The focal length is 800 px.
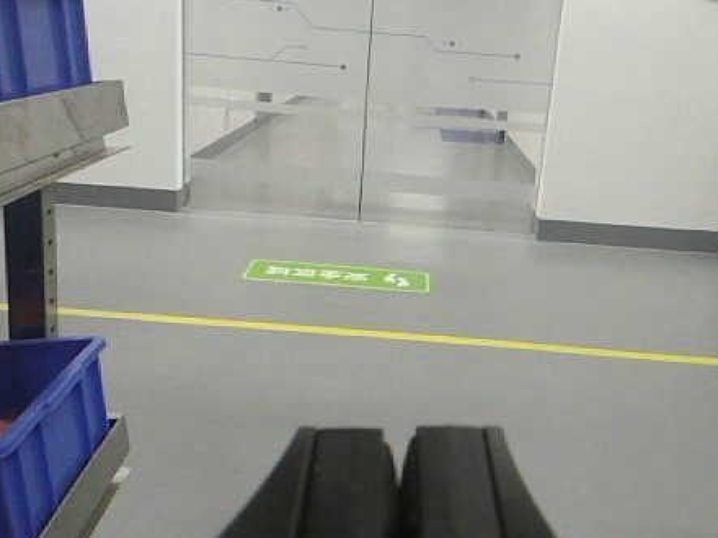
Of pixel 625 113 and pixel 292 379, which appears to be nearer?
pixel 292 379

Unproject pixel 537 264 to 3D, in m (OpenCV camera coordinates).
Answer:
(0.827, -0.019, 3.667)

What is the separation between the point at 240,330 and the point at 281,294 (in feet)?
1.32

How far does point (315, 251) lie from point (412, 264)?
461 millimetres

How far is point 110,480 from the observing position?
127.4 cm

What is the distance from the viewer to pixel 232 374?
2.42m

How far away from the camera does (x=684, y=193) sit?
4.06 metres

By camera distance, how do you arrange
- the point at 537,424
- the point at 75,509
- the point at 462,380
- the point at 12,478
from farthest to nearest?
the point at 462,380 > the point at 537,424 > the point at 75,509 > the point at 12,478

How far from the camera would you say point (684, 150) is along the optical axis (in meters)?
4.00

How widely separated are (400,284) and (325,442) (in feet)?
10.47

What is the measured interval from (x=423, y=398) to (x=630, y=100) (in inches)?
92.72

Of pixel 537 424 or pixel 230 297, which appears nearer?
pixel 537 424

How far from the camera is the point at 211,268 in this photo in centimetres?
339.0

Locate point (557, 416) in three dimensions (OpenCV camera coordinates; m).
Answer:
(0.563, 0.419, 2.266)

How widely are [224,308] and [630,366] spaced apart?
1430mm

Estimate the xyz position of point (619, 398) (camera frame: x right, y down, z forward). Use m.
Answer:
(0.780, 0.388, 2.387)

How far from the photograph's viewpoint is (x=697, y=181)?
4040 mm

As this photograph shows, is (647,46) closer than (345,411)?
No

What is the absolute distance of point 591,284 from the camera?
343.9 centimetres

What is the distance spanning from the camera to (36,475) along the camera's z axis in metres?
1.05

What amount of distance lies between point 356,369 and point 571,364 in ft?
2.35

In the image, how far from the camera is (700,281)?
11.724 ft

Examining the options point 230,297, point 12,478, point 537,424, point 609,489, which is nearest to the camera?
point 12,478
